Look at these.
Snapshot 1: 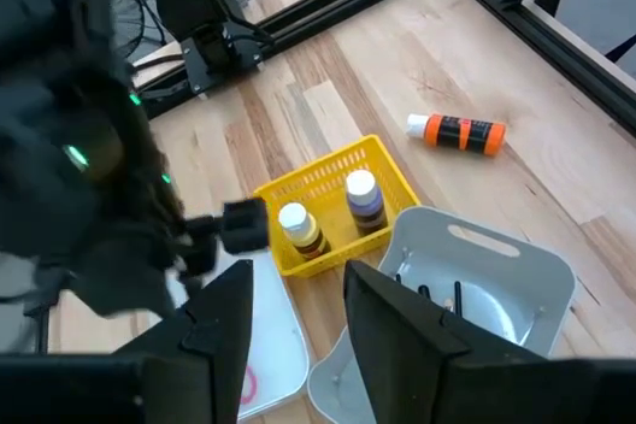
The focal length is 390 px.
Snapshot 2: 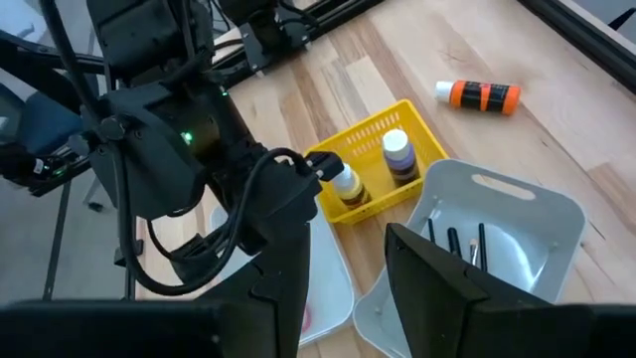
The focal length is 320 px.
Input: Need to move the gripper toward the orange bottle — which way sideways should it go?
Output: right
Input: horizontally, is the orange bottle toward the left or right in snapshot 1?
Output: right
